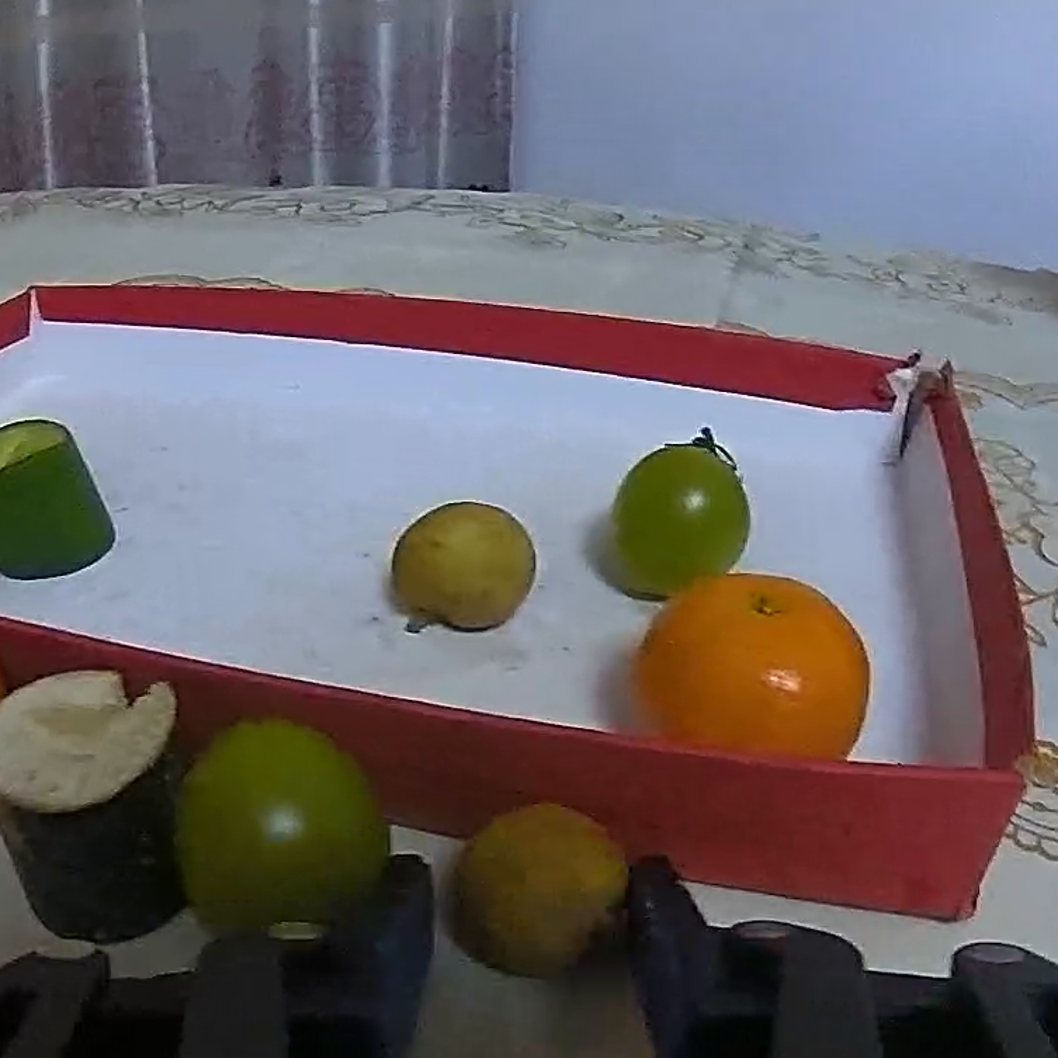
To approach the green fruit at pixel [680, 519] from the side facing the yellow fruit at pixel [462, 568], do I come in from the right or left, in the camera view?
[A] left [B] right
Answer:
A
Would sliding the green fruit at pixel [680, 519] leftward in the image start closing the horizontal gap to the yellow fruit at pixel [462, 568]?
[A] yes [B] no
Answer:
A
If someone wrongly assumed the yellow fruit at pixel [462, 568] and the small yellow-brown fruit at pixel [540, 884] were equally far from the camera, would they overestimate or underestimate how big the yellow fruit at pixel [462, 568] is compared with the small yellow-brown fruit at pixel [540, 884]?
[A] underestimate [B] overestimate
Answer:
A
